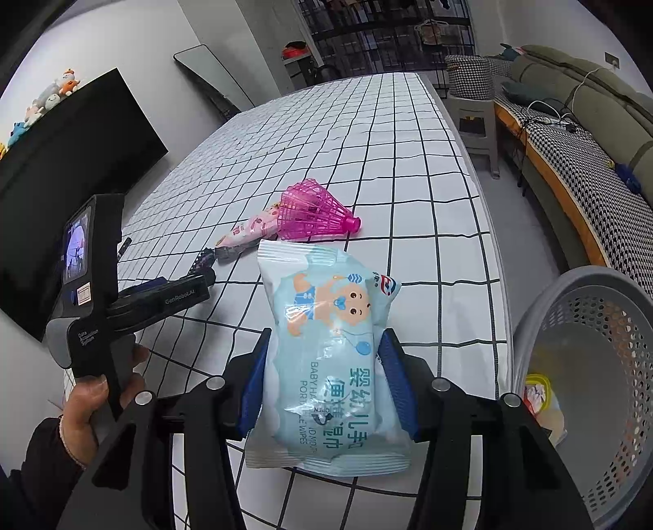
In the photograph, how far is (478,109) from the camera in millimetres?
964

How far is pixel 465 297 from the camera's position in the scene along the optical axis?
0.153 metres

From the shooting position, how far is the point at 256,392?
81 millimetres

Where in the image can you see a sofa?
(591, 135)

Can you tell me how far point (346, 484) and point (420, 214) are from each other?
0.218 metres

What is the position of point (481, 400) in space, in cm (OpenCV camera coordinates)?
(5.2, 4.2, 6.6)

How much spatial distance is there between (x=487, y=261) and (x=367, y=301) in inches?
4.75

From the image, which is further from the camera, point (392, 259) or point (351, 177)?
point (351, 177)

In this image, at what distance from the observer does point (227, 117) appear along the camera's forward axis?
5.920 feet

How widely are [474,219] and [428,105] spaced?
350 mm

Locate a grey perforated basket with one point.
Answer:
[571,277]

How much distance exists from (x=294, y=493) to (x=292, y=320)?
11.8cm

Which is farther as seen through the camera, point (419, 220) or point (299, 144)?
point (299, 144)

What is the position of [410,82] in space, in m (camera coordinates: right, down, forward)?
(0.233, -0.550, 0.517)

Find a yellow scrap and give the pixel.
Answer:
[538, 391]

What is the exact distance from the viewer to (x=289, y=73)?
2.028m

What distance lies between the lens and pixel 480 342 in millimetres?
129

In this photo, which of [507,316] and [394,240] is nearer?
[507,316]

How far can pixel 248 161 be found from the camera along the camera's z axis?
0.428 m

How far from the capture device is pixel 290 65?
2.056 metres
